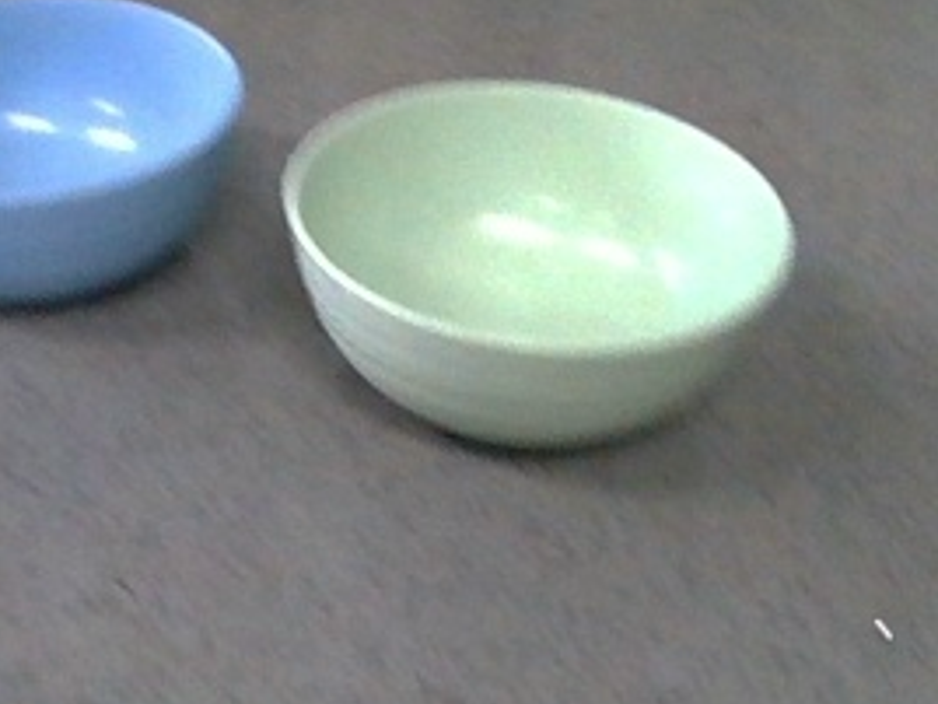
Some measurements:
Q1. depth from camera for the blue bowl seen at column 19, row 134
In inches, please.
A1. 19.0in

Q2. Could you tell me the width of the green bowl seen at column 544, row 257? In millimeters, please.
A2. 126mm

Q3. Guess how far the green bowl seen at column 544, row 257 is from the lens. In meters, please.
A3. 0.435m

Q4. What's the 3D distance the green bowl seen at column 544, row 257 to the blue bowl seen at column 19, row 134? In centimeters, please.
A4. 18.4cm

